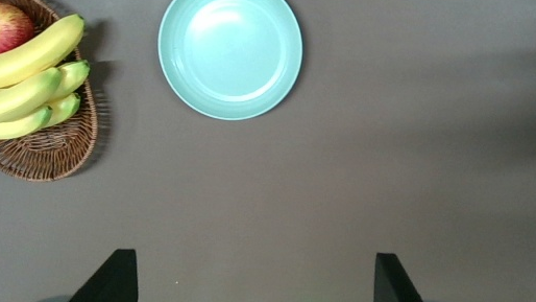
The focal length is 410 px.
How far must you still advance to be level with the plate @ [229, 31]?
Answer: 41.6 centimeters forward.
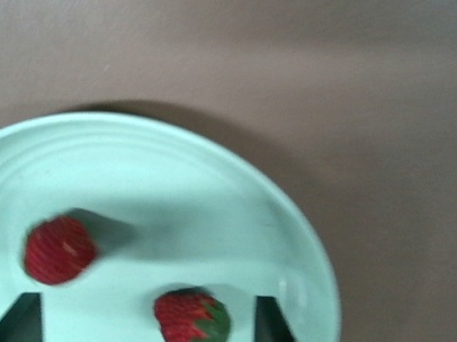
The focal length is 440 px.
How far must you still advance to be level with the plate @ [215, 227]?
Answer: 3.2 centimeters forward.
